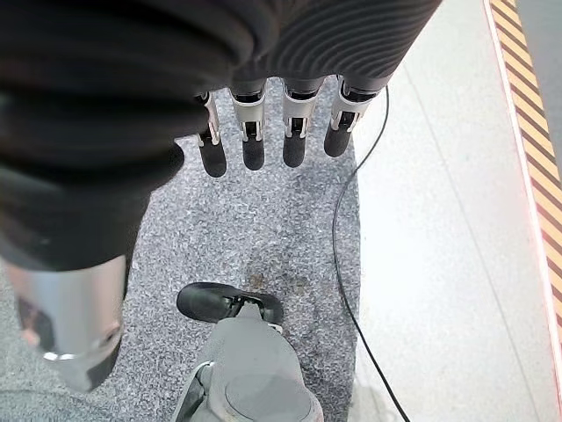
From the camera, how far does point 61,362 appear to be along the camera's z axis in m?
0.065

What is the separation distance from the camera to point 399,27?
8.2cm

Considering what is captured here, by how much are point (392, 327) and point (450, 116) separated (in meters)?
0.520

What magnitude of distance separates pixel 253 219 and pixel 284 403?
41.3 centimetres

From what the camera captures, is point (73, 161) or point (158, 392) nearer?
point (73, 161)

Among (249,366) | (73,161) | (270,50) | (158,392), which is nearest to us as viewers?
(73,161)

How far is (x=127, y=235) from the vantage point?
6.2 centimetres

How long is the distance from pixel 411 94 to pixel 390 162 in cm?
19.4

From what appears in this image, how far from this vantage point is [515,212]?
0.637 meters

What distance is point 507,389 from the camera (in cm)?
57.8

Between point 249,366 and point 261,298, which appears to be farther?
point 261,298

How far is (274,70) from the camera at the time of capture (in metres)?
0.098

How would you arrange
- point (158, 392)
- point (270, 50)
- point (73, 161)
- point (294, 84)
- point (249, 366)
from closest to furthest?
point (73, 161)
point (270, 50)
point (294, 84)
point (249, 366)
point (158, 392)

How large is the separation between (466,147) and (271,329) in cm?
65.6

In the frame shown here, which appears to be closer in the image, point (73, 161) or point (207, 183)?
point (73, 161)

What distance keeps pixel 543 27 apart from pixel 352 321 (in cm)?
100.9

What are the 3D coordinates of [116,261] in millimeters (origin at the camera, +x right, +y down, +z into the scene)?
(-33, 8, 62)

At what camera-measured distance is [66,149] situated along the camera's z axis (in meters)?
0.042

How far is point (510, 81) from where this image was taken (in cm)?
71.8

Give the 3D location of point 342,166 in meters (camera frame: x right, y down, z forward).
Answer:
(0.170, -0.133, 0.621)

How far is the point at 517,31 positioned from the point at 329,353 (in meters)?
1.006

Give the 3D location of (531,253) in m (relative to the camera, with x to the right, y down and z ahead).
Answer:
(0.587, 0.060, 0.617)

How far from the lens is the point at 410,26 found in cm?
8.3
